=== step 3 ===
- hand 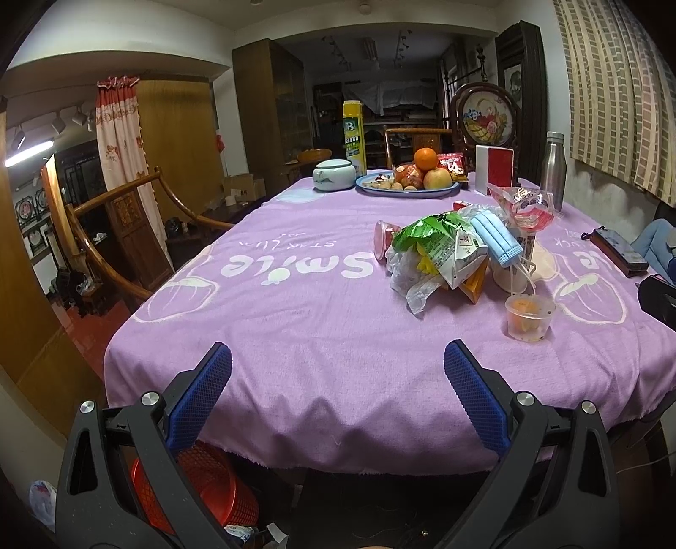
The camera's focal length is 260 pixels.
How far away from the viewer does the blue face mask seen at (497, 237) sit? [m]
0.24
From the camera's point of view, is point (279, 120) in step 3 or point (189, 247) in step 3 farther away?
point (279, 120) in step 3
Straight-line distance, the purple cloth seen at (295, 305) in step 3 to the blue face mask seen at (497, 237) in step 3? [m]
0.24
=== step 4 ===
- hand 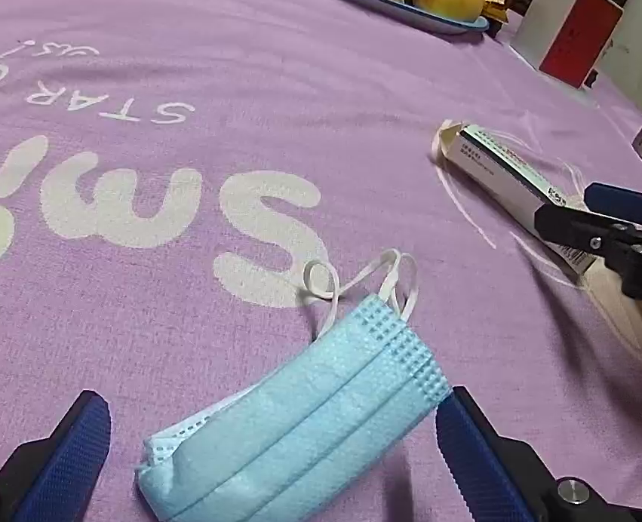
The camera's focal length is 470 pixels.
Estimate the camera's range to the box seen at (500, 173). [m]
0.23
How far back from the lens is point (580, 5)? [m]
0.45
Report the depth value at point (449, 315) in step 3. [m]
0.25
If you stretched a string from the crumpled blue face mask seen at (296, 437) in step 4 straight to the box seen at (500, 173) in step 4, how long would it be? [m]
0.19
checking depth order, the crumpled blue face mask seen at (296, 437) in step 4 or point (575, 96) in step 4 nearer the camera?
crumpled blue face mask seen at (296, 437) in step 4
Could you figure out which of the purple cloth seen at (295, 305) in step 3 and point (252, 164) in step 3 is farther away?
point (252, 164) in step 3
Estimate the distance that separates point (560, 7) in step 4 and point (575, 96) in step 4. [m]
0.12
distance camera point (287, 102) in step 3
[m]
2.37
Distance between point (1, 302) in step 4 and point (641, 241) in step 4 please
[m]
0.24
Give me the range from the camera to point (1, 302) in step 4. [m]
0.12
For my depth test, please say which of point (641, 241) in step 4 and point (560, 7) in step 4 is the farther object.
point (560, 7) in step 4
